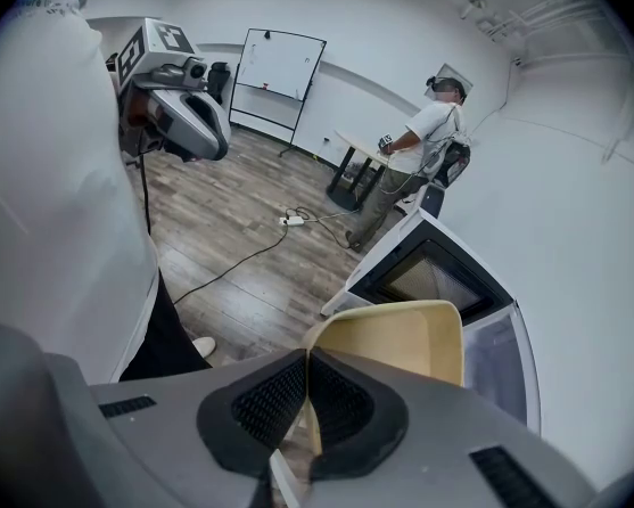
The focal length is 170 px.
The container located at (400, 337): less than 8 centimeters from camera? no
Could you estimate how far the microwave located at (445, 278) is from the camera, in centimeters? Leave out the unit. 30
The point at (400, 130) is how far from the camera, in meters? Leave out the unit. 1.88
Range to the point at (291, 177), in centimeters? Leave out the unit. 204
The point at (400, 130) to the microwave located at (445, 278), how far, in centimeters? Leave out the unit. 245
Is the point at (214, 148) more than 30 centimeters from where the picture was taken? no
